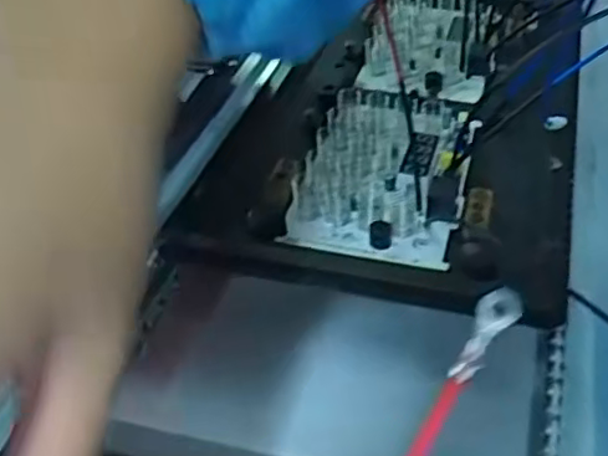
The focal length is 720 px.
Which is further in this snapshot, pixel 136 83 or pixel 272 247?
pixel 272 247

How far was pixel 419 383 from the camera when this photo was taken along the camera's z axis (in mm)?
415

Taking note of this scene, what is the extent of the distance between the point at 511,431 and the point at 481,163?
0.152 m

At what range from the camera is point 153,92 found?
7.28 inches

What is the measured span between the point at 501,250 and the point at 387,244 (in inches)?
2.26

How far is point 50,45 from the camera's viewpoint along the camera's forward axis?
17.7 cm

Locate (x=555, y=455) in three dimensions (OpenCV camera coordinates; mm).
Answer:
(98, 89, 281)

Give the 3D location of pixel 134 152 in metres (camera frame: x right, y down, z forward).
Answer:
(-0.042, -0.019, 0.187)

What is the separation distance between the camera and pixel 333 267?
35.8 cm

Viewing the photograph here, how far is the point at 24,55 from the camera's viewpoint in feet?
0.581

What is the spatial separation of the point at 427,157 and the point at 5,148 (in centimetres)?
26.2

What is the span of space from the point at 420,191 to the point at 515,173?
6.2 centimetres

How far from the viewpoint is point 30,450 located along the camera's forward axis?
159 mm

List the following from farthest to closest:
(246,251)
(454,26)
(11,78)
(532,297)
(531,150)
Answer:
1. (454,26)
2. (531,150)
3. (246,251)
4. (532,297)
5. (11,78)

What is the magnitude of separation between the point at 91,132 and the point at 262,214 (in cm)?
20.2

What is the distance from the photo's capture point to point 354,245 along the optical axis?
37.2 cm

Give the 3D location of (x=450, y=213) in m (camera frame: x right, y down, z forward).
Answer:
(0.079, -0.008, 0.385)

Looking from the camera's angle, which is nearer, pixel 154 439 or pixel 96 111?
pixel 96 111

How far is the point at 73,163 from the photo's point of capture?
0.182 metres

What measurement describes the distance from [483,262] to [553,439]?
0.089 m

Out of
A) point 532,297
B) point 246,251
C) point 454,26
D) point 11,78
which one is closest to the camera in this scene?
point 11,78

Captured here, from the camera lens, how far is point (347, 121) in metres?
0.437

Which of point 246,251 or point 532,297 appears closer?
point 532,297
